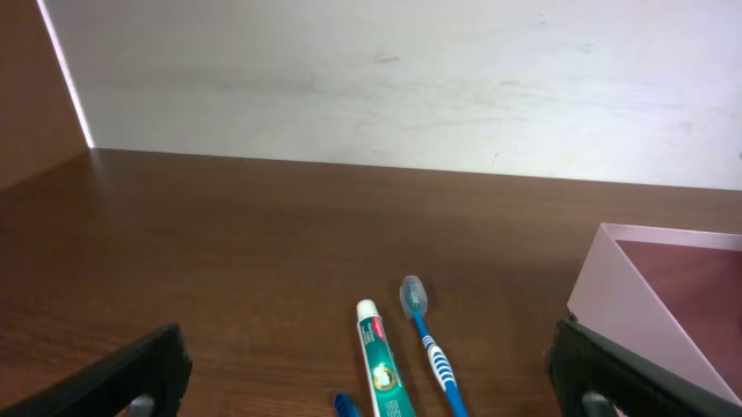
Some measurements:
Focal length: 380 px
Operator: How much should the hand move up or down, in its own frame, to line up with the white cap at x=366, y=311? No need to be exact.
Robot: 0.14 m down
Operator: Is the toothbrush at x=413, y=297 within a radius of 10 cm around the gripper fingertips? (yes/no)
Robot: no
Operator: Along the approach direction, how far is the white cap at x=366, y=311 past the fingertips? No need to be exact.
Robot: 0.17 m
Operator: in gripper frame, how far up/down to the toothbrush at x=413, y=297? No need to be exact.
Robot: 0.14 m down
